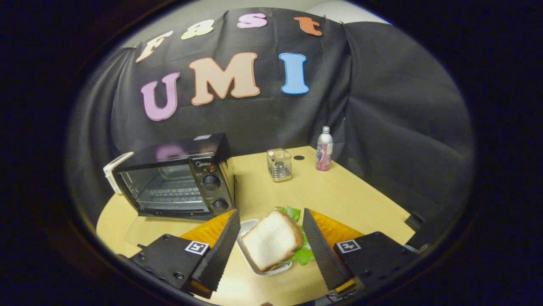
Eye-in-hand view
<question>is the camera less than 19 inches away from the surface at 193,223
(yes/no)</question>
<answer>yes</answer>
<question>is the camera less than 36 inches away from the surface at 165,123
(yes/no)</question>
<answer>yes</answer>
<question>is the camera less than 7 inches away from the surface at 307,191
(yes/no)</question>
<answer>no</answer>
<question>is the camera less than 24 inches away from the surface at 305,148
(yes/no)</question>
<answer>no</answer>
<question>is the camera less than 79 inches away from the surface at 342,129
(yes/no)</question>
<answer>yes</answer>
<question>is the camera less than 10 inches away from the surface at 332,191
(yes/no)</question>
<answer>no</answer>
